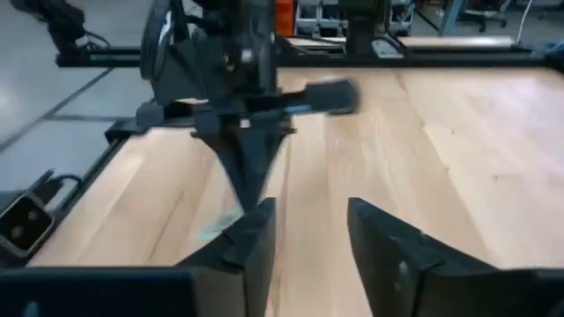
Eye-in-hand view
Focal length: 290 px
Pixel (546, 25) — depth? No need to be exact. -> around 2.81 meters
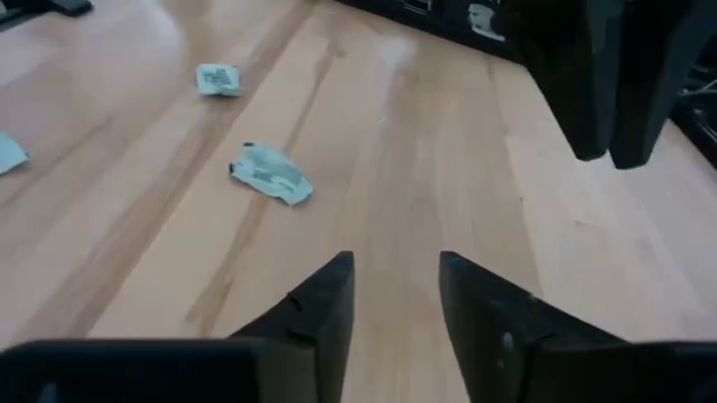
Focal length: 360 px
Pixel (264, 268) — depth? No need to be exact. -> around 0.19 meters
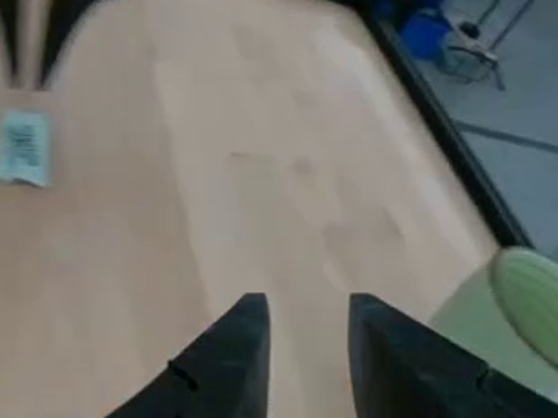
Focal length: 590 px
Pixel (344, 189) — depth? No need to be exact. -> around 0.49 meters
